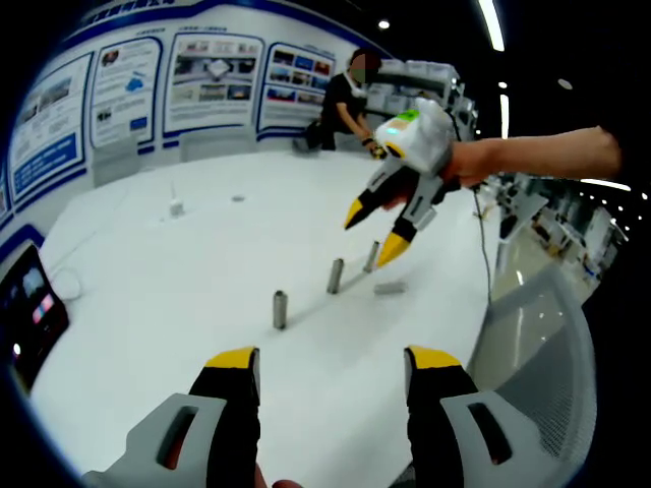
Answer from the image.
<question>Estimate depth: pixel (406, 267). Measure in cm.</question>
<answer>39.2</answer>
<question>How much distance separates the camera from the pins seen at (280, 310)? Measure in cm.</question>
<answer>22.4</answer>
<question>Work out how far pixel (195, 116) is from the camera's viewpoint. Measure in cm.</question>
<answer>145.4</answer>
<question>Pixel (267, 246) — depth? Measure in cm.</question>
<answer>37.5</answer>
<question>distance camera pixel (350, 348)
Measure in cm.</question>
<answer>23.6</answer>
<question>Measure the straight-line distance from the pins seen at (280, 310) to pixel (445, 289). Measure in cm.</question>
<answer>29.9</answer>
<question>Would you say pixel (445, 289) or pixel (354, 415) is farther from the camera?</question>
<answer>pixel (445, 289)</answer>
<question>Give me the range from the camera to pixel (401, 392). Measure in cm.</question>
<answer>19.1</answer>
